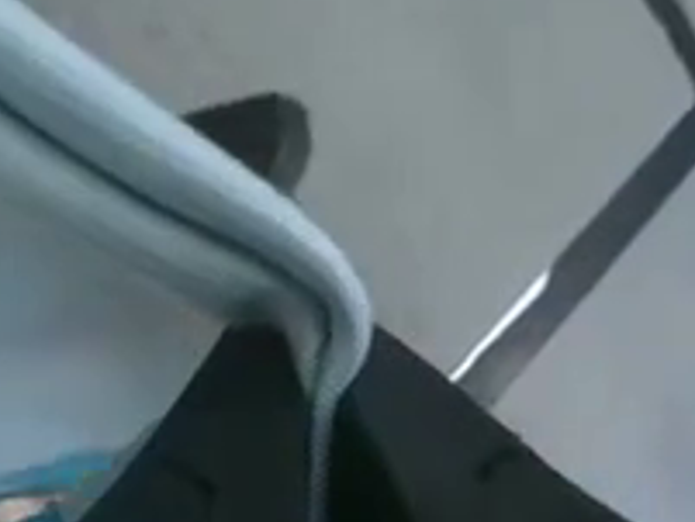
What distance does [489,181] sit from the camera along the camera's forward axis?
152.9cm

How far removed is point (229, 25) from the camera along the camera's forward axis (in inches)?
50.69

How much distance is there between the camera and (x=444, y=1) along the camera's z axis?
150.2 centimetres

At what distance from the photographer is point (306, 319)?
0.325 ft

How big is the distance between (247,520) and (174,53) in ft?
3.978

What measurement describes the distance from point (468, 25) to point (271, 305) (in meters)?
1.473

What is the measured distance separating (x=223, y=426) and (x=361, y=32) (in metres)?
1.364

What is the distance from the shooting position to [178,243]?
3.70 inches

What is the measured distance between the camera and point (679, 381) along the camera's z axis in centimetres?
174.2

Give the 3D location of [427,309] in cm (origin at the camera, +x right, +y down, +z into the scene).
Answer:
(9.2, 5.7, 144.6)

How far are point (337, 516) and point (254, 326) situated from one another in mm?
20

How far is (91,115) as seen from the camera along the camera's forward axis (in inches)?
3.40

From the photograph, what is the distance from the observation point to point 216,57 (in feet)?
4.180

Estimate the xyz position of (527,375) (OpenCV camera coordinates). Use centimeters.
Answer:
(22.7, 14.6, 155.1)

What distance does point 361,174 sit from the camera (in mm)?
1395

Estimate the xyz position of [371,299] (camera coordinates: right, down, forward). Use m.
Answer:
(0.023, 0.043, 1.395)
